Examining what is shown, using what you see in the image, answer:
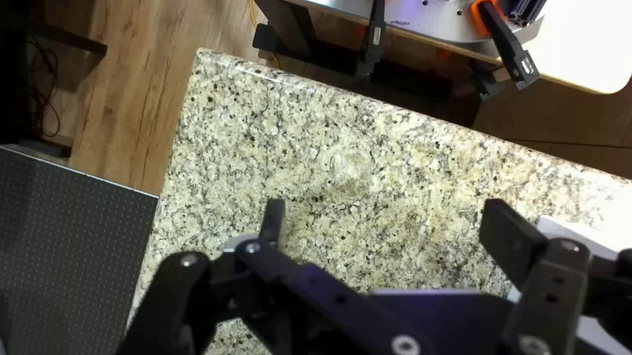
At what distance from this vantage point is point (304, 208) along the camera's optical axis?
0.455 metres

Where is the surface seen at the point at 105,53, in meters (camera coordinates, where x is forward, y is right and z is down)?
(1.278, -0.750, -0.441)

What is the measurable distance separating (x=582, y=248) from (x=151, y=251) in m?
0.476

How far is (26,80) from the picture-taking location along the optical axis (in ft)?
4.304

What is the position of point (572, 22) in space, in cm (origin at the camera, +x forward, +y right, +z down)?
(39.8, 27.9, -17.1)

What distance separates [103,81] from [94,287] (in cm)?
77.6

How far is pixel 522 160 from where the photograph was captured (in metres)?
0.433

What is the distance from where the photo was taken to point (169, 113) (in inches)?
50.90

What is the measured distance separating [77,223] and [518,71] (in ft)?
4.941

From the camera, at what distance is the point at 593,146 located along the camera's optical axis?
0.566 metres

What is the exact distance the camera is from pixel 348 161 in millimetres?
441

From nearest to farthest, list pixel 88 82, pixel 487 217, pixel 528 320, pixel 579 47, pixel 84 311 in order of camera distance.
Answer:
1. pixel 528 320
2. pixel 487 217
3. pixel 579 47
4. pixel 88 82
5. pixel 84 311

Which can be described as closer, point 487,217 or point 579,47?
point 487,217

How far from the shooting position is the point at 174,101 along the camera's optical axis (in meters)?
1.286

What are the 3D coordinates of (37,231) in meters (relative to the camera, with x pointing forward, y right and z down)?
(1.370, -1.061, 0.202)

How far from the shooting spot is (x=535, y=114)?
74.8 cm

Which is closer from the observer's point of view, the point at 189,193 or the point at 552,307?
the point at 552,307

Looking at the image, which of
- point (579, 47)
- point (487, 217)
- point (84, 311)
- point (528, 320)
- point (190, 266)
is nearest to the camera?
point (528, 320)

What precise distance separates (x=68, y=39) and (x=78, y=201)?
1.898 ft

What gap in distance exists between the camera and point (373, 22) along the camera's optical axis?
37.4 centimetres

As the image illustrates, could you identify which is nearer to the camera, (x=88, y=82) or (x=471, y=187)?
(x=471, y=187)

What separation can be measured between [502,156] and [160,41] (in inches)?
48.02

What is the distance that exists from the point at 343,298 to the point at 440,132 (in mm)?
381
